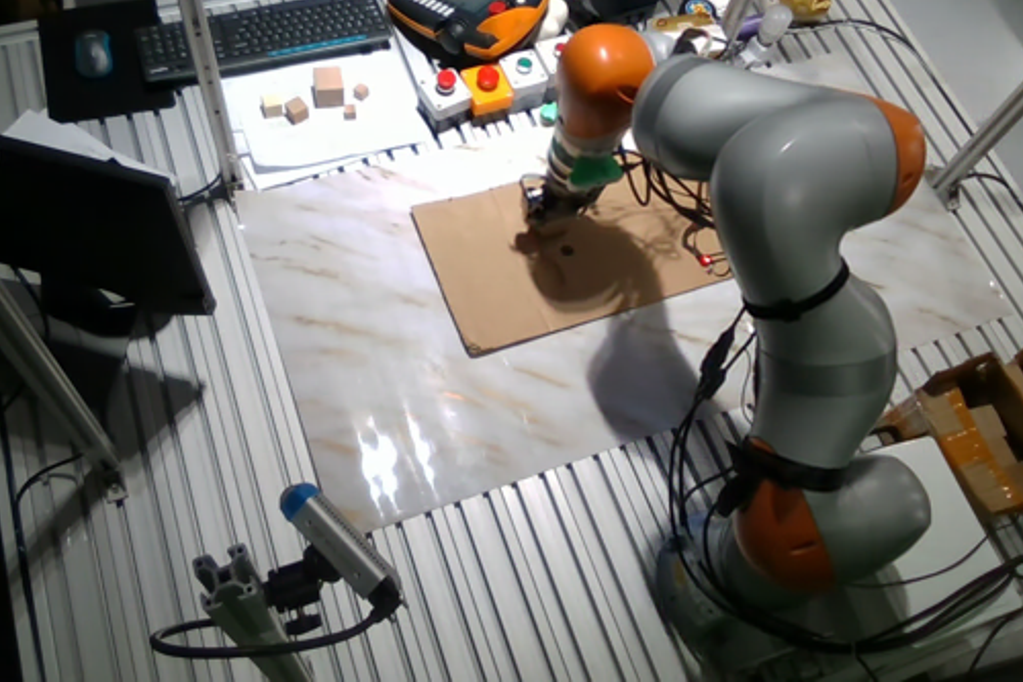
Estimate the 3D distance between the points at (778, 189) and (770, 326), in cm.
15.7
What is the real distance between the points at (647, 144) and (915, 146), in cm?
29.2
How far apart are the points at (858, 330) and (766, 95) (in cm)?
26.5
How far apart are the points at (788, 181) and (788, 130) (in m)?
0.053
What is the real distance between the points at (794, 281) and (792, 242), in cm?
4.1
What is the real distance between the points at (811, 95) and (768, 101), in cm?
4.4
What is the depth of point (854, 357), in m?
0.904
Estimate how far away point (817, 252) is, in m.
0.864
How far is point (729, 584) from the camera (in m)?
1.155
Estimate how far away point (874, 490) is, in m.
0.981
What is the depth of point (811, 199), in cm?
84.3
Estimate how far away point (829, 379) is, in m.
0.914
